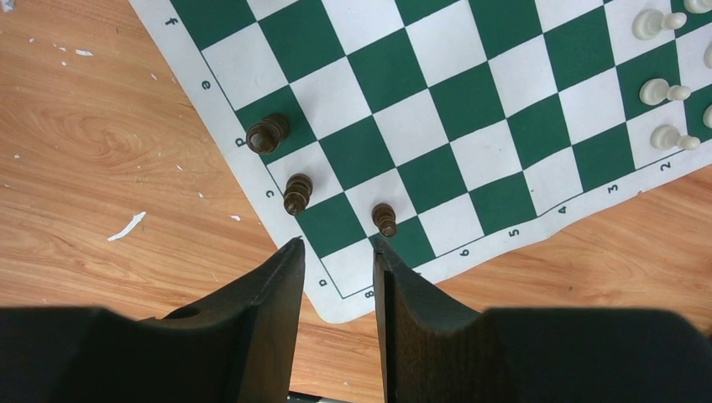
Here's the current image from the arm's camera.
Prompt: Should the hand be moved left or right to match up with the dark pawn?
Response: Right.

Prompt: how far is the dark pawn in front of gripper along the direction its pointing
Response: 53 mm.

